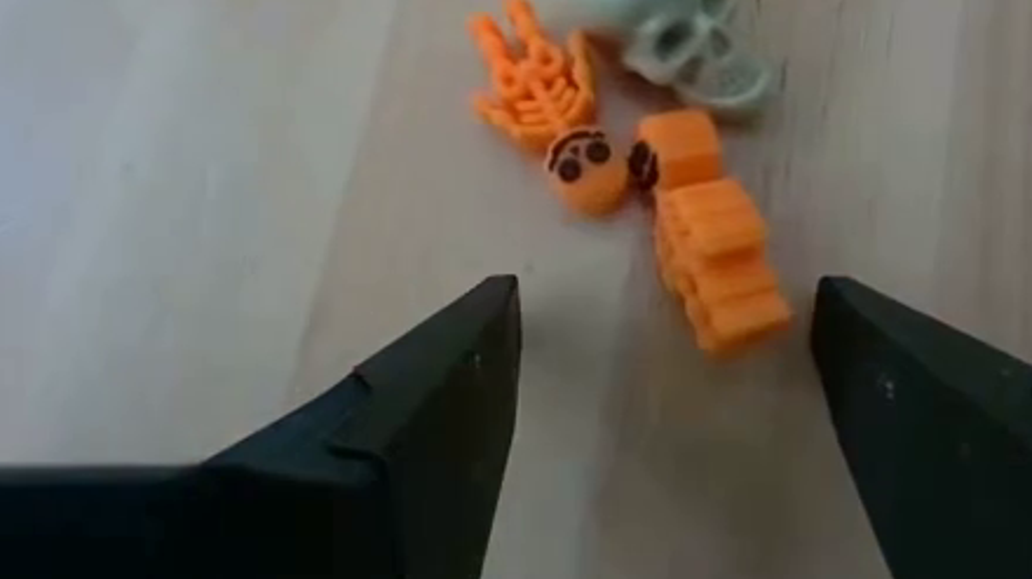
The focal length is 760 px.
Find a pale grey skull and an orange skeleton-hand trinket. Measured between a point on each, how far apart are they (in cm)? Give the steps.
Pale grey skull: at (650, 3), depth ≈ 10.5 cm
Orange skeleton-hand trinket: at (535, 109), depth ≈ 10.9 cm
Difference across the image ≈ 2.2 cm
Depth difference = 10.9 - 10.5 = 0.4 cm
Straight-line distance = sqrt(difference across the image^2 + depth difference^2) = sqrt(2.2^2 + 0.4^2) = 2.2 cm
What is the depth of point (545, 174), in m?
0.12
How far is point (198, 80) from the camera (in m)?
0.12
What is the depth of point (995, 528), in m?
0.07
